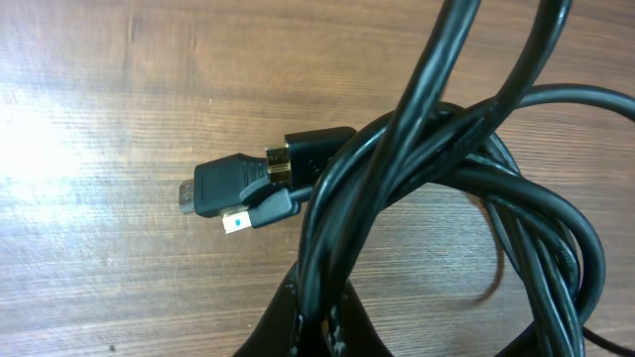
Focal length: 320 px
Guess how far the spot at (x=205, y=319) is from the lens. around 19.0 cm
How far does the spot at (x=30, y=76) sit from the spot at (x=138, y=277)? around 12.9 cm
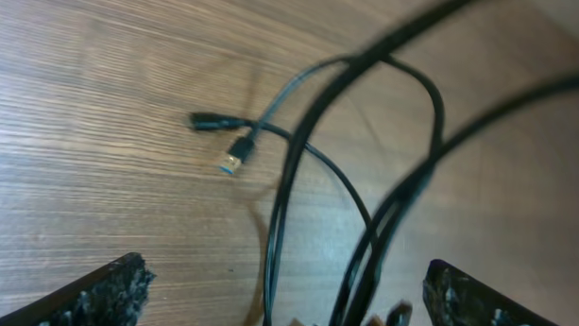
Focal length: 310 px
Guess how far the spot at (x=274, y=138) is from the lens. around 27.5 cm
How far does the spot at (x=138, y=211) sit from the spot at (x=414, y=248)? around 29.3 cm
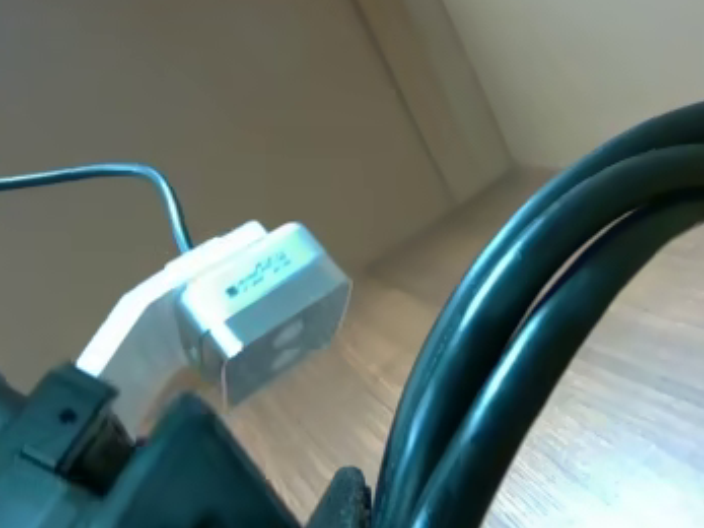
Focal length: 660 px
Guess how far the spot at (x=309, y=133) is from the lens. around 85.0 cm
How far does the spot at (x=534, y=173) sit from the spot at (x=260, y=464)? around 53.1 cm
